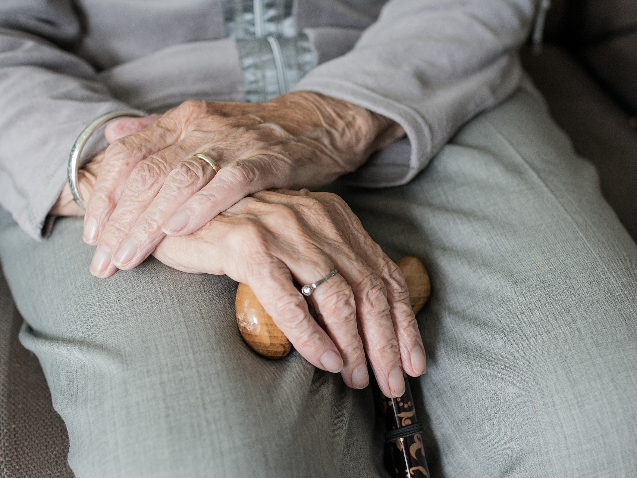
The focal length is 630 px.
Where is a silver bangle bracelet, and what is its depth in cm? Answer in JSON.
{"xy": [82, 143], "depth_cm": 39.1}
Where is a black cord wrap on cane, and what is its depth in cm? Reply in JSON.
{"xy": [403, 432], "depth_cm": 36.1}
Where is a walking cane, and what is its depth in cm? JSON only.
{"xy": [390, 407], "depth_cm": 36.7}
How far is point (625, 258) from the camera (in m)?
0.383
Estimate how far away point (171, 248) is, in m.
0.352
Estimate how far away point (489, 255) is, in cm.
39.6
